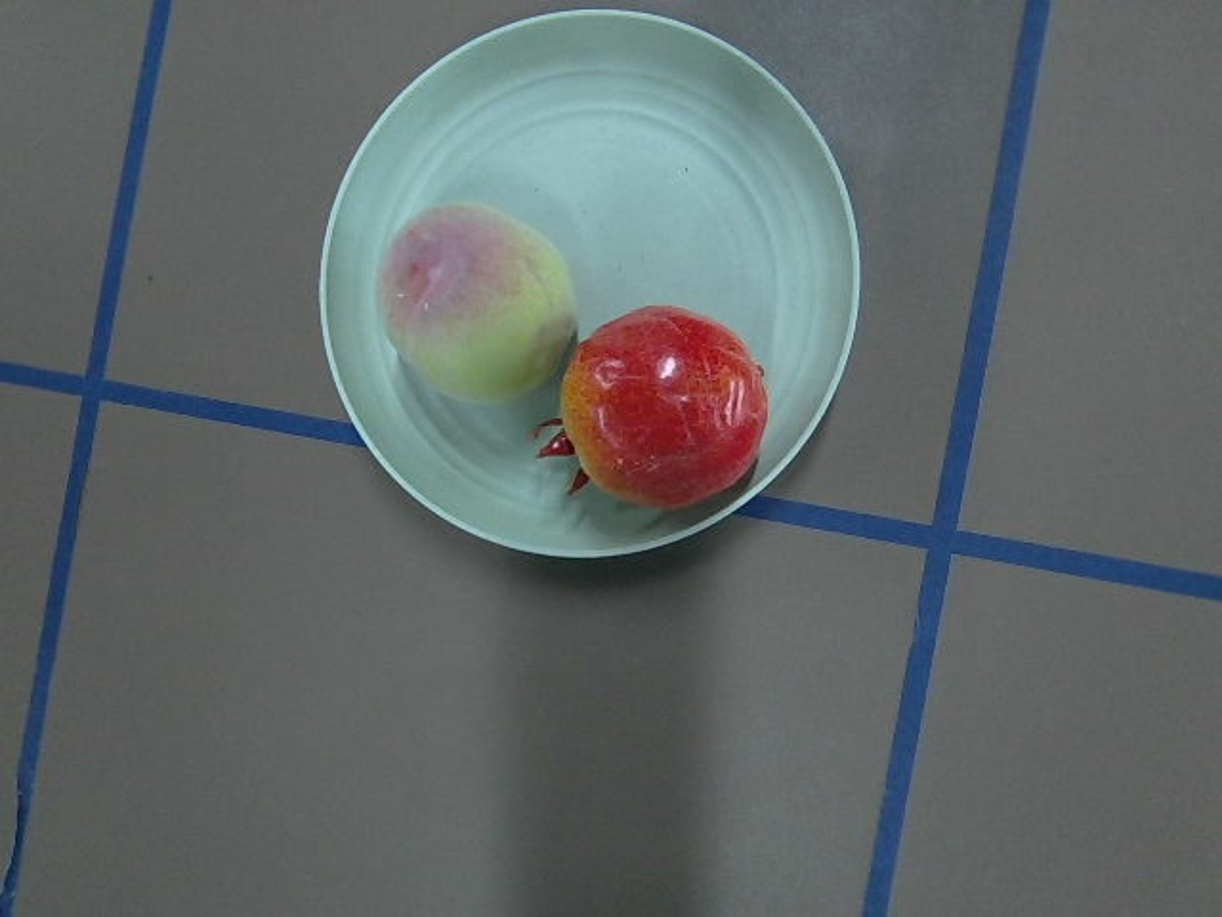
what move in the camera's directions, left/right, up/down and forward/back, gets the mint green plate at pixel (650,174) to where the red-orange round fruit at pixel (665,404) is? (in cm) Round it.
0 centimetres right, 11 centimetres down and 7 centimetres back
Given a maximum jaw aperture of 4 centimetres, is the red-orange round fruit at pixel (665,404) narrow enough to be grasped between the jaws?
Nope
